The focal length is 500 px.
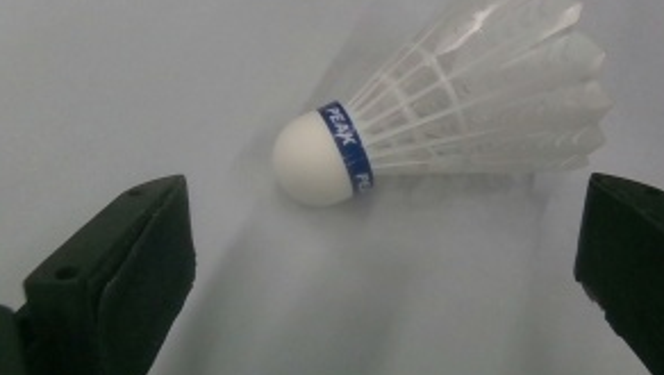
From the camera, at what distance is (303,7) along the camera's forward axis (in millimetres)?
180

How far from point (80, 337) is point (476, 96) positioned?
98mm

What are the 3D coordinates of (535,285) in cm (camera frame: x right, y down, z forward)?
(5.9, 2.8, 14.2)

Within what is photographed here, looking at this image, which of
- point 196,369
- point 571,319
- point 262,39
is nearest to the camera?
point 196,369

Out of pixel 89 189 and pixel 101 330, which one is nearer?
pixel 101 330

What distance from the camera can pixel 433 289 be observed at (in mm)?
136

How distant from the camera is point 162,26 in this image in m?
0.164

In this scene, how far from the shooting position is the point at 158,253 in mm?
82

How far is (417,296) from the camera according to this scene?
135 mm

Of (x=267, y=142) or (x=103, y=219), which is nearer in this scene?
(x=103, y=219)

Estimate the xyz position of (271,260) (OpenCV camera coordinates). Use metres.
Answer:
(-0.016, 0.019, 0.133)

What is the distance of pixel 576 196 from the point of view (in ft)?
0.524

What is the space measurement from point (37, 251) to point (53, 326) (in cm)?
7.1

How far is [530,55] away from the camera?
11.8cm

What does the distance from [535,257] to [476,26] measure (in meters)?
0.070

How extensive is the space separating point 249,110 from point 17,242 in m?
0.072

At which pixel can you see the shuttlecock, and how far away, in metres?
(444, 132), 0.125 metres

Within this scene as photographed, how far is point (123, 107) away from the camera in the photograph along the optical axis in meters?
0.147
